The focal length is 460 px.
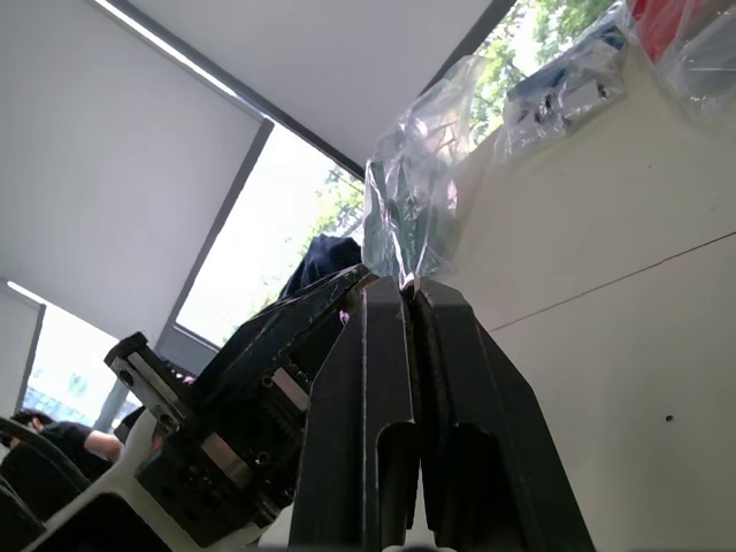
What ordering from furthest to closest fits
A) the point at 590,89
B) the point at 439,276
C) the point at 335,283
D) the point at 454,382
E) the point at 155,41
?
the point at 155,41 → the point at 439,276 → the point at 590,89 → the point at 335,283 → the point at 454,382

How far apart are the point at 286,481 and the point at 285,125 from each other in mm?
870

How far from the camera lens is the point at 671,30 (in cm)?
27.6

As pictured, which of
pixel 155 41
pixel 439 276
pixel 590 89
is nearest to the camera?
pixel 590 89

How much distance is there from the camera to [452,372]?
0.216ft

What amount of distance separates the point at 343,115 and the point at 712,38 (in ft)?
2.23

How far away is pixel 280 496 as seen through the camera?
0.14 meters

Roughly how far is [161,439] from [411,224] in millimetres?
441

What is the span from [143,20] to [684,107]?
935 millimetres

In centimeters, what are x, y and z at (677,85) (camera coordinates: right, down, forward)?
(19.4, -11.6, 27.4)

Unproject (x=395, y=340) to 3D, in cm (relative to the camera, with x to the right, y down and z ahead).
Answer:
(0.5, 1.0, 7.1)

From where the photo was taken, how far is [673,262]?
0.750 ft

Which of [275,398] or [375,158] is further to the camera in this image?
[375,158]

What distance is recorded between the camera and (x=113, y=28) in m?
0.88

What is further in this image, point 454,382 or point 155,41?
point 155,41

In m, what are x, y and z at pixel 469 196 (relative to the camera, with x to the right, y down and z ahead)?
(0.131, -0.095, 0.542)

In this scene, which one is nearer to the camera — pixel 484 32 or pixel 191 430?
pixel 191 430

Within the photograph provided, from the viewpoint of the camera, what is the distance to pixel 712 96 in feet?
0.85

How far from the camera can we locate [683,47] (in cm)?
25.2

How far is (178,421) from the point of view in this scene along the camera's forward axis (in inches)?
5.39

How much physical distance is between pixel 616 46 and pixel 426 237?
0.26m

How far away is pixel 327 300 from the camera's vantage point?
0.12m

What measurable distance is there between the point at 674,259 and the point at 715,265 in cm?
2.4
